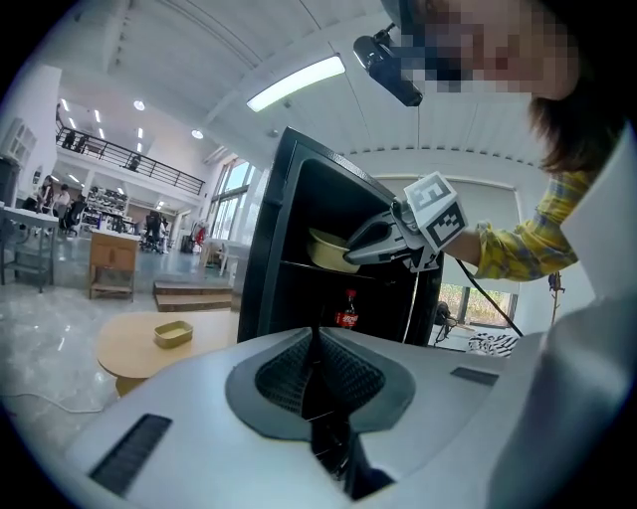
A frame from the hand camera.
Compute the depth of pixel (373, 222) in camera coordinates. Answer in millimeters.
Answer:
The depth is 256 millimeters.
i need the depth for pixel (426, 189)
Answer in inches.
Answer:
Depth: 7.0 inches.
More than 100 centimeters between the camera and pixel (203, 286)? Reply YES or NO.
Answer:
YES
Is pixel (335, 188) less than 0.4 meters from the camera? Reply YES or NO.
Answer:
YES
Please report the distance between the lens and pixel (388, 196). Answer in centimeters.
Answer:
Approximately 22.8 centimeters.
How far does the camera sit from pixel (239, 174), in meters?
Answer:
Around 4.107 meters.
